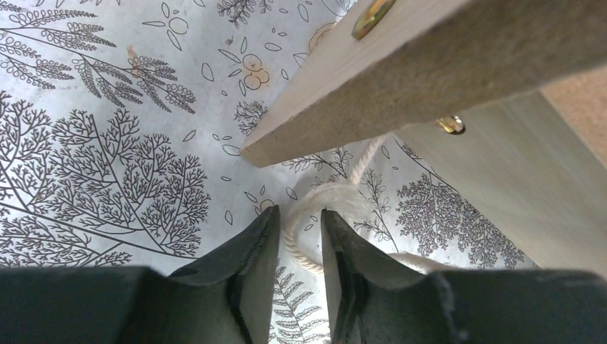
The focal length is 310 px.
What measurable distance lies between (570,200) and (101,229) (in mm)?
155

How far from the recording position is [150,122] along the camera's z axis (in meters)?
0.135

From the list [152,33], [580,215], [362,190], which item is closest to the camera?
[580,215]

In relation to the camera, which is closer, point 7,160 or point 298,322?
point 7,160

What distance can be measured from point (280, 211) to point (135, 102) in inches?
3.24

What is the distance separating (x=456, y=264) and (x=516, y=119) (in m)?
0.167

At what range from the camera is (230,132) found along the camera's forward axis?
0.148 meters

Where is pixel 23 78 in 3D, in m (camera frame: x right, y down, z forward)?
(-0.111, -0.038, 0.120)

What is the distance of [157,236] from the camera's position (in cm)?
13.5

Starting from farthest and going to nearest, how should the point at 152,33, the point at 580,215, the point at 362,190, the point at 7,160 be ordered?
the point at 362,190, the point at 152,33, the point at 7,160, the point at 580,215

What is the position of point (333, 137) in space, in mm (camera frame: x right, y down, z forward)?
(6, -9, 70)

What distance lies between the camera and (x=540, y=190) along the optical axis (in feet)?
0.226

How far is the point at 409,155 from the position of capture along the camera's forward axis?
0.610 ft

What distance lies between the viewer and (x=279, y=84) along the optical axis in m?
0.159

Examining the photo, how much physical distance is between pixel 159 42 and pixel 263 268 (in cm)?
11.1

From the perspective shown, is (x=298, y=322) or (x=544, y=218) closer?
(x=544, y=218)

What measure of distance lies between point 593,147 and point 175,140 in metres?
0.139

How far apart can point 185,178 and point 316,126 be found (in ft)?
0.295

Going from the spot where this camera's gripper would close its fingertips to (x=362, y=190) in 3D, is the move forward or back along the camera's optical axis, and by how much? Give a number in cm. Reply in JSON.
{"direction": "forward", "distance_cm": 2.4}

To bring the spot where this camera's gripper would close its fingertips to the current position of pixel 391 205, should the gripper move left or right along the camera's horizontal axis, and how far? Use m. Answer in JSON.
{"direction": "right", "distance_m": 0.053}

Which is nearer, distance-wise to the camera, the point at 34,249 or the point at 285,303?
the point at 34,249

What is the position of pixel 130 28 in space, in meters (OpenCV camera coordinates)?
(-0.077, -0.065, 0.134)

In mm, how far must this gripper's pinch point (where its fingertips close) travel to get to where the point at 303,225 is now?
13

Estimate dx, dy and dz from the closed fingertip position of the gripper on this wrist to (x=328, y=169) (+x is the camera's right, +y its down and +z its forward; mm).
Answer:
(15, -22, 17)

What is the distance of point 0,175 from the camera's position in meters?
0.116

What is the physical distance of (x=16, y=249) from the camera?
0.383 feet

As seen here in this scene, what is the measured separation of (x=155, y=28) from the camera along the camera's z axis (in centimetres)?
13.8
